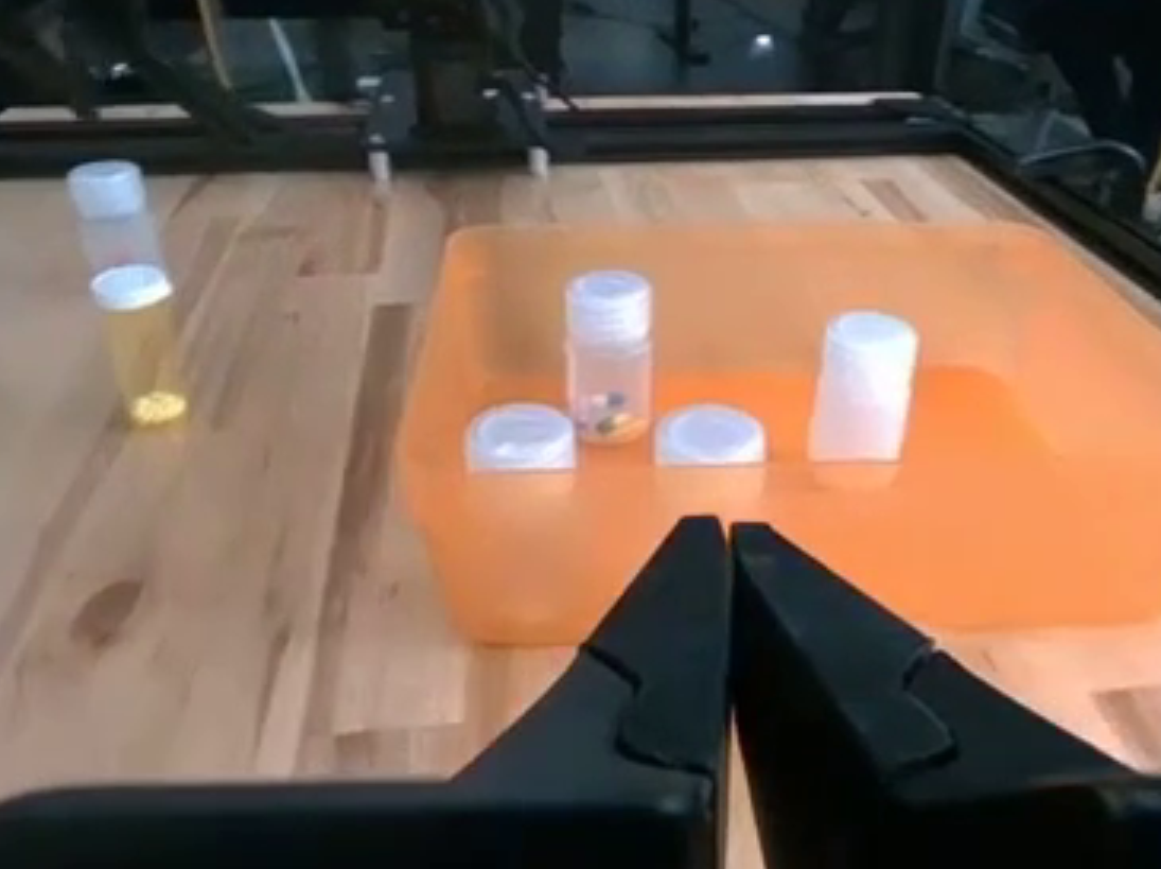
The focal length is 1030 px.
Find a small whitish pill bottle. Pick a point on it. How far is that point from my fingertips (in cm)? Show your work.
Where the fingertips would meet: at (737, 558), depth ≈ 10.9 cm
Small whitish pill bottle: at (605, 294), depth ≈ 37.5 cm
Ahead = object depth - fingertip depth = 37.5 - 10.9 = 26.6 cm
Right of the fingertips ≈ -2.2 cm
Down from the fingertips ≈ -5.1 cm
Straight-line distance = sqrt(ahead^2 + right^2 + down^2) = sqrt(26.6^2 + (-2.2)^2 + (-5.1)^2) = 27.2 cm
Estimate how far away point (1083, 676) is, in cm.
30.5
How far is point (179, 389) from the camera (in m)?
0.429
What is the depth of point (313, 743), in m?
0.279
